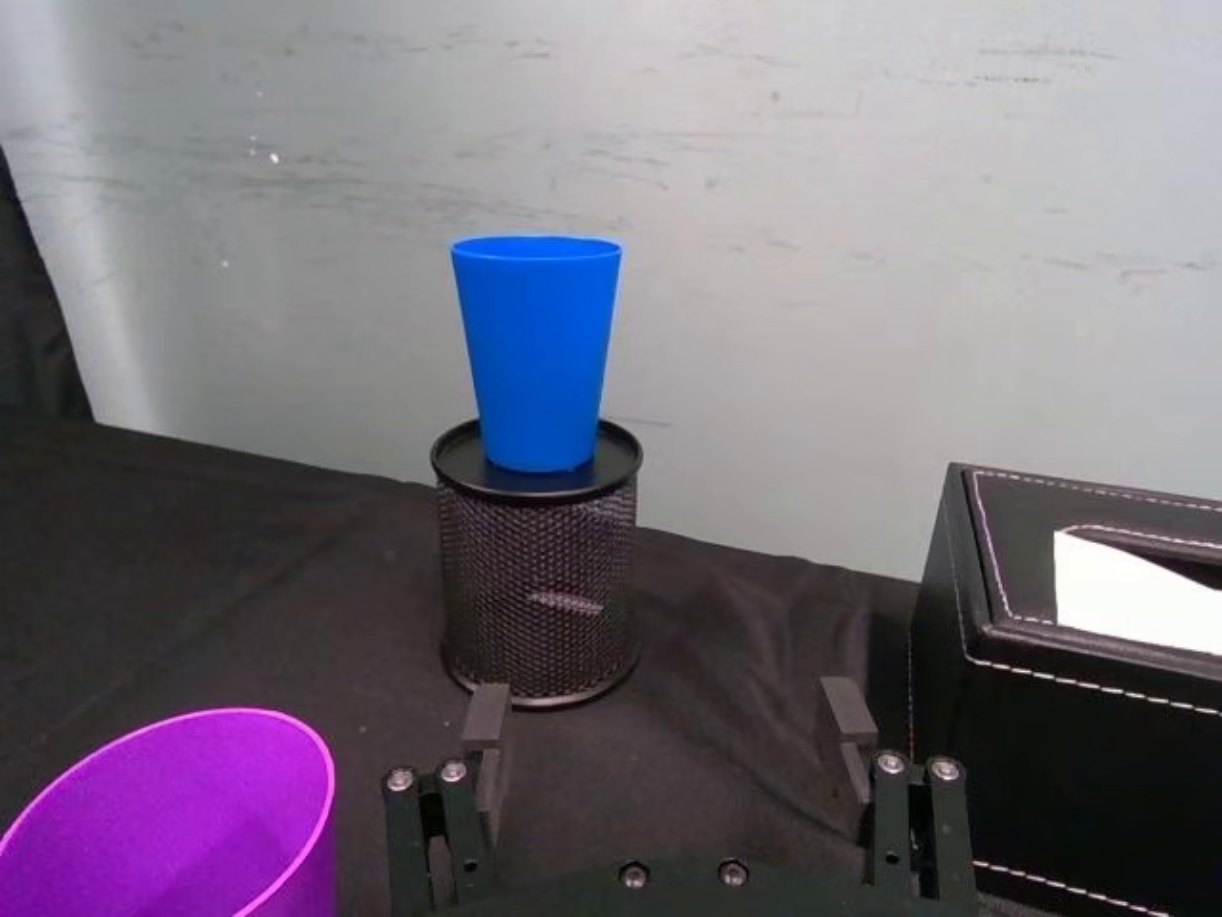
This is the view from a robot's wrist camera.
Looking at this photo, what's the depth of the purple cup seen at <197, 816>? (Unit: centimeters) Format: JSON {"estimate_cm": 18.6}
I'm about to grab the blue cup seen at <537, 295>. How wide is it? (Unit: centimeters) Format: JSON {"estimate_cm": 5.0}
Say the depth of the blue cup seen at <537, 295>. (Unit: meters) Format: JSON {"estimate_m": 0.251}
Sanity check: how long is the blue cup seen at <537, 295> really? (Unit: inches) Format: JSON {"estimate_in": 3.7}
